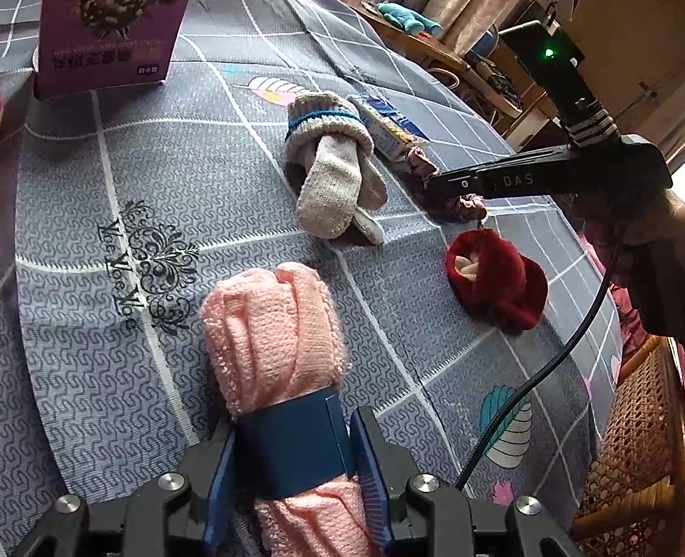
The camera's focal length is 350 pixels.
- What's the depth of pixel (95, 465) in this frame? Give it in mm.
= 75
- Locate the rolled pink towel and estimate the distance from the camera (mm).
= (282, 342), 107 millimetres
